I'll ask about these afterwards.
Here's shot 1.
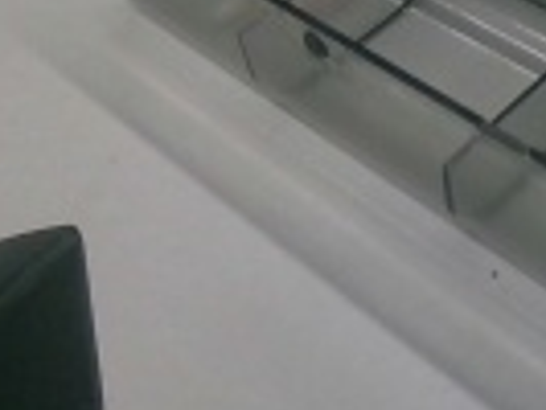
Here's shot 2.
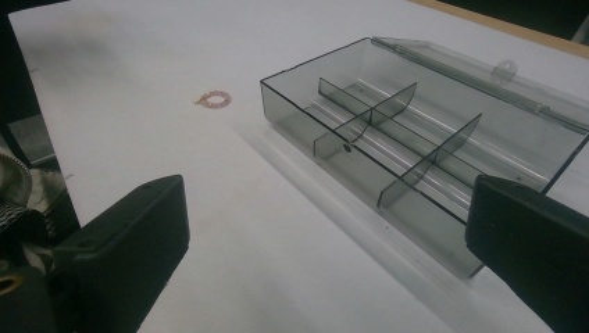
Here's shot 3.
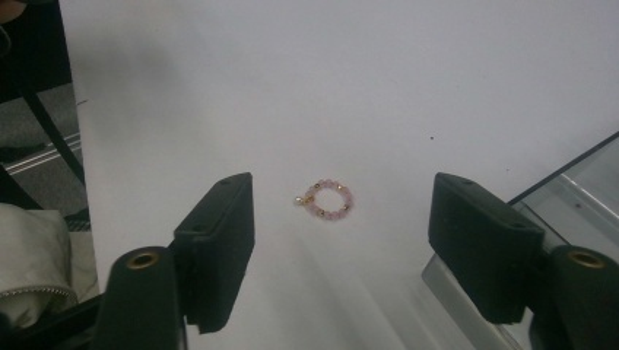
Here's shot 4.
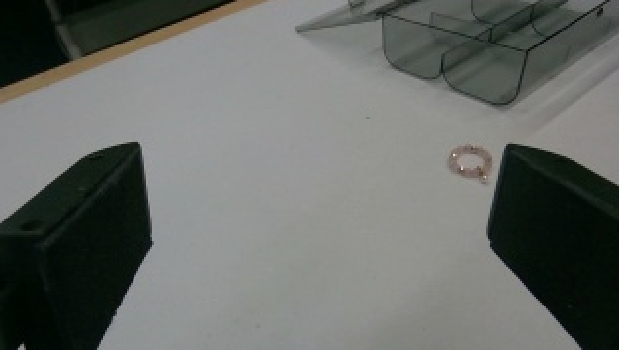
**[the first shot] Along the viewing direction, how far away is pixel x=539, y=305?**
6.7 inches

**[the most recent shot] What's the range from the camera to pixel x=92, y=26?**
57.2 inches

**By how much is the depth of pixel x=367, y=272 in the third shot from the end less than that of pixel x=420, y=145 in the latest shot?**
4.7 inches

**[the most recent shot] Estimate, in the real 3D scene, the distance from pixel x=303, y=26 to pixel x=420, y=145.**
9.7 inches

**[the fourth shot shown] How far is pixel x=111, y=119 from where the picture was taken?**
14.6 inches

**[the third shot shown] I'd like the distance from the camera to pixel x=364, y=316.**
6.1 inches

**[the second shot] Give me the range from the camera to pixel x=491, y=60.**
13.5 inches

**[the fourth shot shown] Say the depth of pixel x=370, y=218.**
9.6 inches

